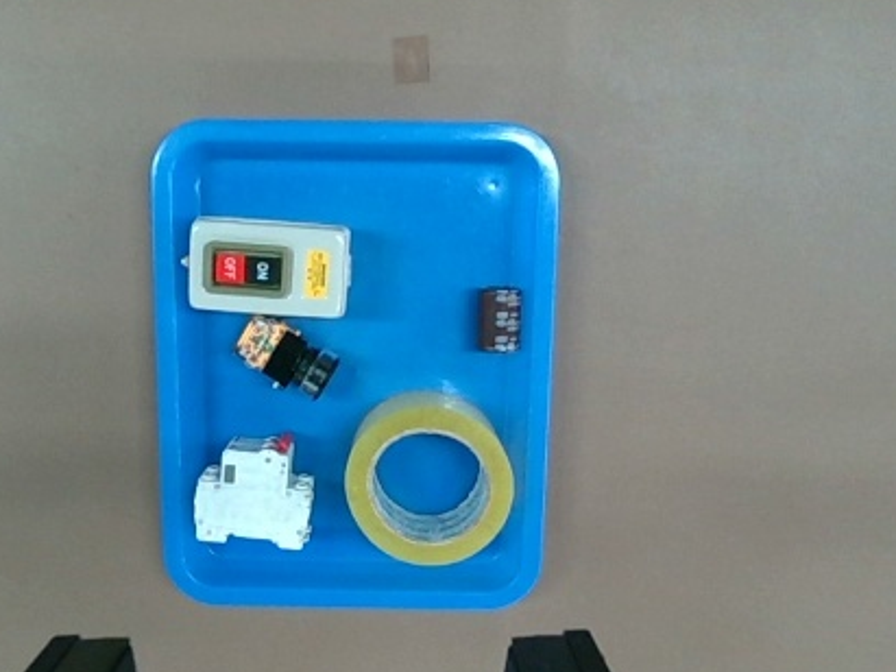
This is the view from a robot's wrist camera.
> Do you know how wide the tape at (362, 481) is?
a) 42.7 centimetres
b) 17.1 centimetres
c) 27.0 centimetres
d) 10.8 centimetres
d
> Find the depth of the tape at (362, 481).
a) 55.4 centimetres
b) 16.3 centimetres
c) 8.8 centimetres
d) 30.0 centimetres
a
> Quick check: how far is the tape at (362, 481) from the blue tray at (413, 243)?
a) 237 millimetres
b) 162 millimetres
b
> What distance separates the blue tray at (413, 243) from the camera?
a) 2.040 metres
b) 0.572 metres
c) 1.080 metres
b
